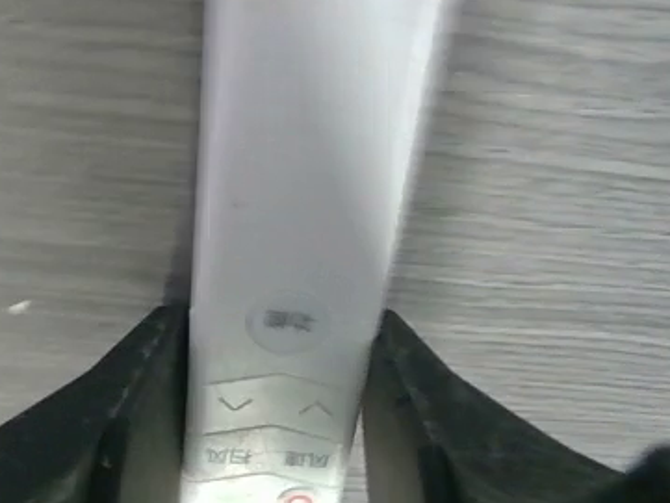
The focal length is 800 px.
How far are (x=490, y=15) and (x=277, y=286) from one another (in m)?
0.053

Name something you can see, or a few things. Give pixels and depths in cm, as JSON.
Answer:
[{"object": "white remote", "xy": [305, 151], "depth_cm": 11.3}]

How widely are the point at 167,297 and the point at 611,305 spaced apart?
0.277ft

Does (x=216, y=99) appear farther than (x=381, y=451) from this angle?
Yes

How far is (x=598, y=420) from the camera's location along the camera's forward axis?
174 mm

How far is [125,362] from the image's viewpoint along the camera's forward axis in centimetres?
11.1

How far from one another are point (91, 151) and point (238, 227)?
3.1cm

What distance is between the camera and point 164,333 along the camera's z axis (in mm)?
126

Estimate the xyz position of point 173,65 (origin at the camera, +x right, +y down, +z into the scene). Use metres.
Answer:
(-0.025, -0.029, 0.123)

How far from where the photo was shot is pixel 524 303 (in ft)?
0.510

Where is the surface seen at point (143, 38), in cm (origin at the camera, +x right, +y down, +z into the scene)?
(-2.9, -3.3, 12.0)

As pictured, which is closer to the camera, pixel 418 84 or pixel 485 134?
pixel 418 84

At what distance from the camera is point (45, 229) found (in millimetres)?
136

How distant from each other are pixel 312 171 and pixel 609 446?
0.104m

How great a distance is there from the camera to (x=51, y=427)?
87 millimetres

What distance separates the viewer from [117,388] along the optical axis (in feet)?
0.330

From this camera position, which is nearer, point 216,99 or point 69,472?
point 69,472

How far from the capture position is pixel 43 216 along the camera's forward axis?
0.441 feet
